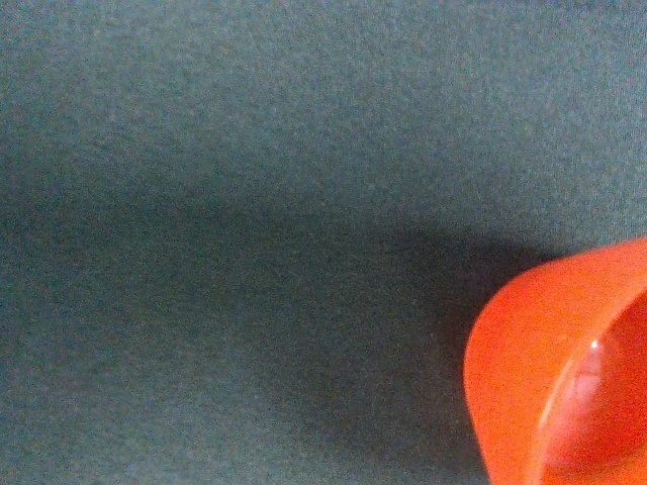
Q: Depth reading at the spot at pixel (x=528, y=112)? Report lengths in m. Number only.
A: 0.157
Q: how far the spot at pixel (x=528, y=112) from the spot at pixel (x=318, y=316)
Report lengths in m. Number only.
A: 0.075
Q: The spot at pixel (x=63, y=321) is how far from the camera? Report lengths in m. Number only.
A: 0.160
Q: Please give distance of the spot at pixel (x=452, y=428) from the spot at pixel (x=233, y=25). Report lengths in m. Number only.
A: 0.118
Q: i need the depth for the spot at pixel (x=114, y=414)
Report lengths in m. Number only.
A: 0.160
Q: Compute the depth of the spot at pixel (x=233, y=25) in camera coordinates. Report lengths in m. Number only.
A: 0.159
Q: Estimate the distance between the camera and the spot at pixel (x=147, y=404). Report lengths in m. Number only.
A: 0.160
